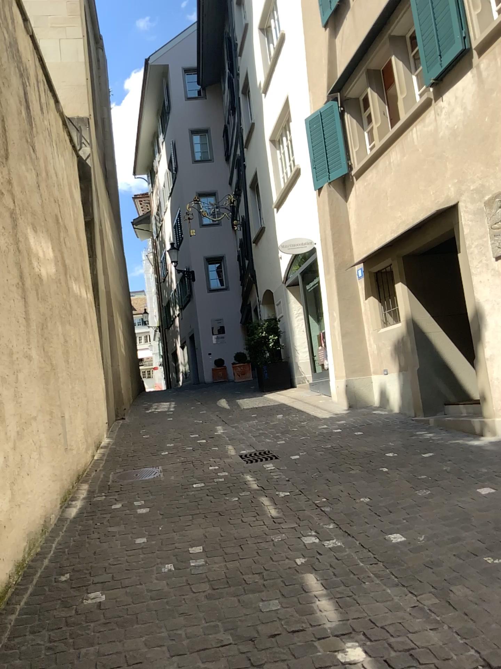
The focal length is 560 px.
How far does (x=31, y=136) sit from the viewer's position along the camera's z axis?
484 centimetres

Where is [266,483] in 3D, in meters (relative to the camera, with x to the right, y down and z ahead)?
(0.13, 1.35, 4.99)

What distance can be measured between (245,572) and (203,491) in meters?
1.70

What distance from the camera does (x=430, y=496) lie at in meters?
4.18

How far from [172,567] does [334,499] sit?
1559 millimetres

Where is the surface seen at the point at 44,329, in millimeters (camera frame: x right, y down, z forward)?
(-1750, -28, 4703)

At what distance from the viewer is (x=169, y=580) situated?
3.16 meters

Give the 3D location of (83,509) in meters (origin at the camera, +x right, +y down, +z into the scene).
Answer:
(-1.36, 1.43, 4.52)

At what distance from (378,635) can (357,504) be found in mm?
1734

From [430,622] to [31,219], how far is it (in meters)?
4.07

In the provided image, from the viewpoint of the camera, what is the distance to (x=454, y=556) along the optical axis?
3.20m

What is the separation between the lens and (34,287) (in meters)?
4.47

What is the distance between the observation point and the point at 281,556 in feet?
11.1

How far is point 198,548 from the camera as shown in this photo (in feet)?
11.8

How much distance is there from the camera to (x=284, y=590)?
2963mm

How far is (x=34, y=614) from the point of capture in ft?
9.47
